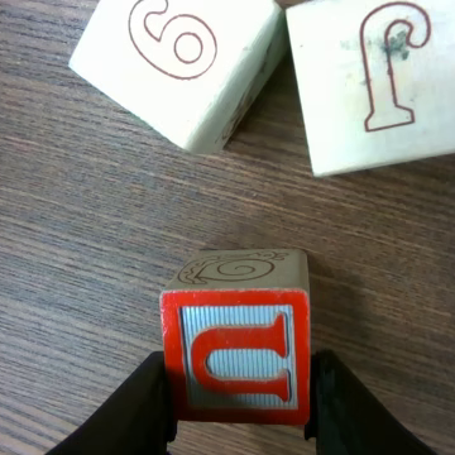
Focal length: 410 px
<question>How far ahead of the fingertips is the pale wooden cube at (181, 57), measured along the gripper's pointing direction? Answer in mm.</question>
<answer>8 millimeters</answer>
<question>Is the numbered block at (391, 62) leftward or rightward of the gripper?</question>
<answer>right</answer>
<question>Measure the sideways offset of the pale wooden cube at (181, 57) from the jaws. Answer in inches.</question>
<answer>0.4 inches to the left</answer>
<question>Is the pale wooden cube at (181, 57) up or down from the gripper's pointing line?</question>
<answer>up</answer>
